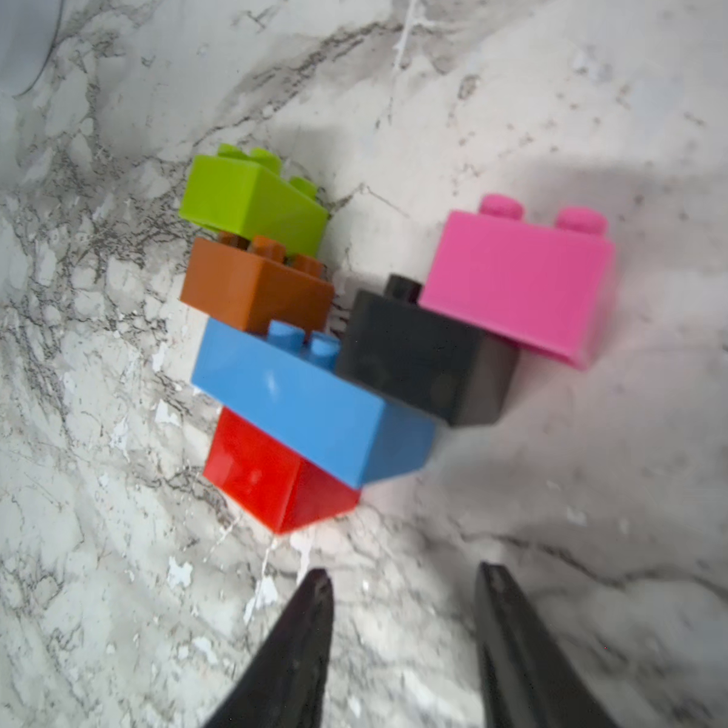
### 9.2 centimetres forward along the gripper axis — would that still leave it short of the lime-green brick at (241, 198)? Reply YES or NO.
NO

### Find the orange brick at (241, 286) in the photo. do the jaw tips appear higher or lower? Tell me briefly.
In the photo, the jaw tips appear lower than the orange brick at (241, 286).

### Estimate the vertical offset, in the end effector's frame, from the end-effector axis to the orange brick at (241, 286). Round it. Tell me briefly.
The orange brick at (241, 286) is 6 centimetres up.

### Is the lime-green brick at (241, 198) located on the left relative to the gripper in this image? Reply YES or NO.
YES

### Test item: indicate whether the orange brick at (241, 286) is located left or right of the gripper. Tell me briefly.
Left, I think.

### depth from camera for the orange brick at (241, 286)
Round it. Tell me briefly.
11 centimetres from the camera.

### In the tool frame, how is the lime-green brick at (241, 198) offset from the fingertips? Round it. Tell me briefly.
Go 4 centimetres left, 7 centimetres up and 6 centimetres forward.

